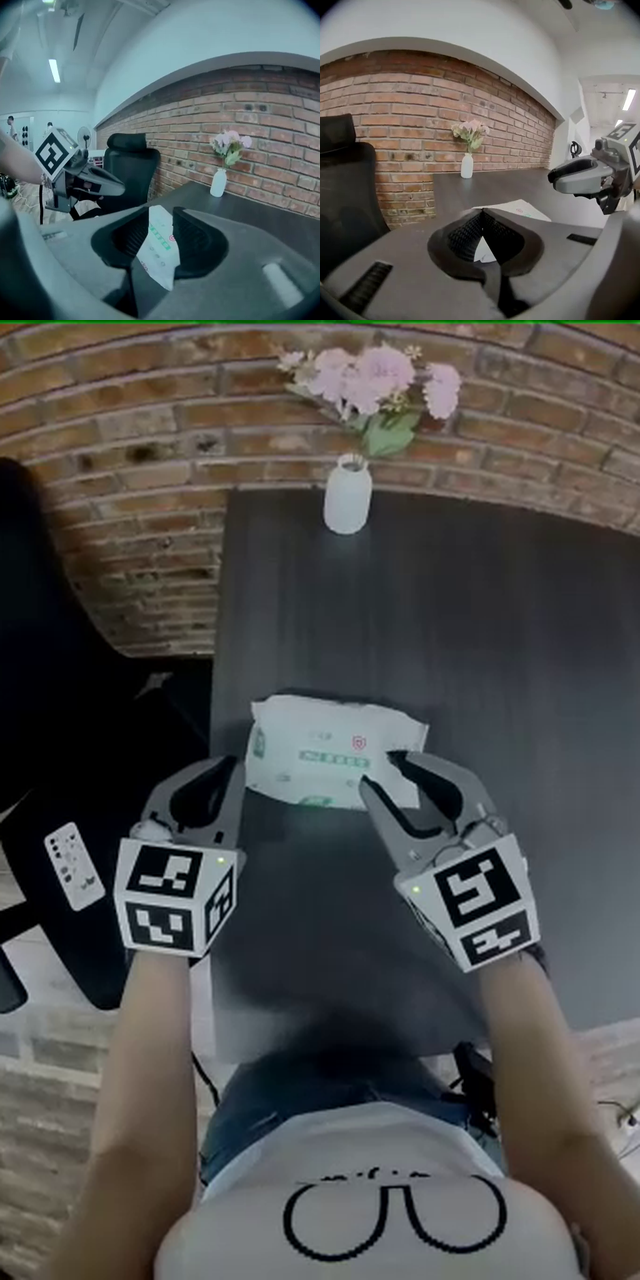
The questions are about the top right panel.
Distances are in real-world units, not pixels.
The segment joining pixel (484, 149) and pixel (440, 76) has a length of 51 cm.
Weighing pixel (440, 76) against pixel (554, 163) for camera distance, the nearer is pixel (440, 76).
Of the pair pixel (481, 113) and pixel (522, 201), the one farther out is pixel (481, 113).
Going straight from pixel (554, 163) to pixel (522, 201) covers 113 cm.
